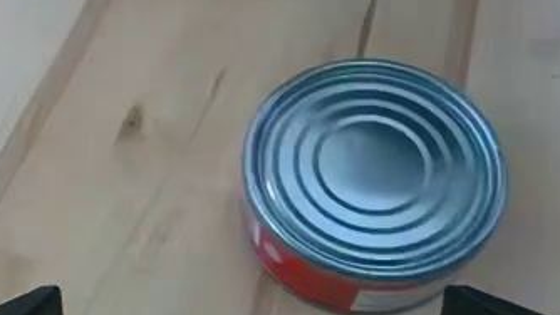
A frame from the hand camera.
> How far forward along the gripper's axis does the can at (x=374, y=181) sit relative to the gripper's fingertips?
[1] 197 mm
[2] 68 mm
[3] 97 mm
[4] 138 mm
2
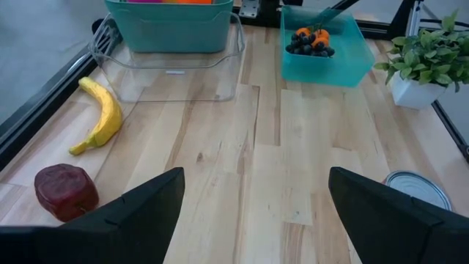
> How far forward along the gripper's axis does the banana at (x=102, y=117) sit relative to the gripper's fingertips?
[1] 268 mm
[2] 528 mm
1
